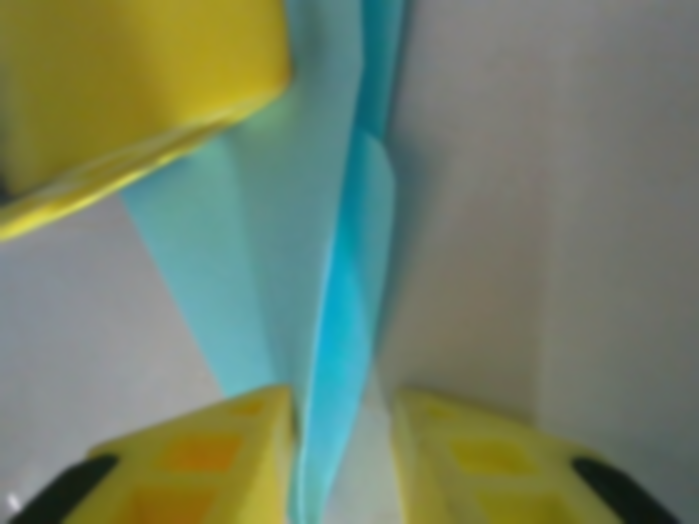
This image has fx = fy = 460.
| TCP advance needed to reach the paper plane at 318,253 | 0.9 cm. |
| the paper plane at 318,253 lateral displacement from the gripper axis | Left 0.5 cm. |
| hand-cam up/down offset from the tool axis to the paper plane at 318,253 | Up 3.1 cm. |
